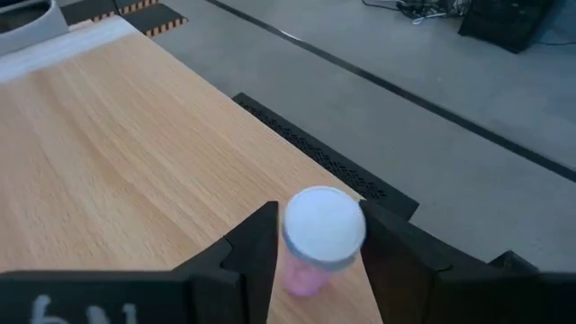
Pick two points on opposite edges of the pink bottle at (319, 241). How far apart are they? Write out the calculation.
Real size: about 2.4 cm
Endpoints: (285, 240), (361, 243)
Size in the image = sqrt((361 - 285)^2 + (243 - 240)^2) = 76 px
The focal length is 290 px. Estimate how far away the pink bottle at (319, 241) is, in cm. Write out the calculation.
Distance from the camera = focal length * real size / size in the image = 290 * 2.4 / 76 = 9.2 cm
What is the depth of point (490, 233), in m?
1.184
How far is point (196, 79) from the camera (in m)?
0.250
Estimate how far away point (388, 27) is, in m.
2.259
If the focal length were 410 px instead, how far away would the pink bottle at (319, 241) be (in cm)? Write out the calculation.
Distance from the camera = focal length * real size / size in the image = 410 * 2.4 / 76 = 12.9 cm
